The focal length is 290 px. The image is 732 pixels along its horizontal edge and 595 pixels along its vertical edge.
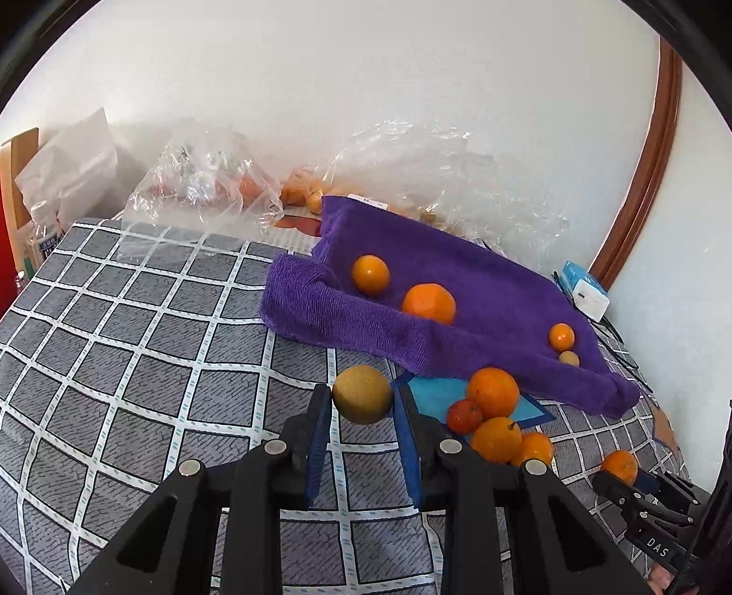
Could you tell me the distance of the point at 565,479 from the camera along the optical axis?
145mm

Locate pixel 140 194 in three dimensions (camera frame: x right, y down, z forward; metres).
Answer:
(-0.228, -0.111, 0.210)

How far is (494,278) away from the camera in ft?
1.205

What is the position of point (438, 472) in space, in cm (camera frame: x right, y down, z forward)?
(2.0, 4.7, 6.6)

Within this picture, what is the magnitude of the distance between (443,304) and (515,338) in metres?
0.126

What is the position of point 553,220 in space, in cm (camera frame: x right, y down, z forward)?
(31.5, -13.6, 39.6)

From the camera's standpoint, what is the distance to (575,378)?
0.204 m

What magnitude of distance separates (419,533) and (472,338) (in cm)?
13.0

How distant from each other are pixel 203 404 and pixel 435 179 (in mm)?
430

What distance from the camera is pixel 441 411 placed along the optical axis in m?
0.173

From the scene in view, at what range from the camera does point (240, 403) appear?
0.432ft

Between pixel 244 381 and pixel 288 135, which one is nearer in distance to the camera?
pixel 244 381

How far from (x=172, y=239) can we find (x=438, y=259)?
0.301 m

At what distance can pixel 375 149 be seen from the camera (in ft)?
1.268

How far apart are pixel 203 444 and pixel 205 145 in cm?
32.5

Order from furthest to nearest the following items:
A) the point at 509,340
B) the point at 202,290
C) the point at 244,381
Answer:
the point at 509,340, the point at 202,290, the point at 244,381

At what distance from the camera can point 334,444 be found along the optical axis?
0.135 meters

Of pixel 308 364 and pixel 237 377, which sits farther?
pixel 308 364

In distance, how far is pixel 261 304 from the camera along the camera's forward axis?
18.4 centimetres

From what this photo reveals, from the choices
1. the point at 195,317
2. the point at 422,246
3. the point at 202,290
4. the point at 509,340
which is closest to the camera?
the point at 195,317

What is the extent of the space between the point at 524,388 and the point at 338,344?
160 mm

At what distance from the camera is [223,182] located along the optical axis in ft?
0.878
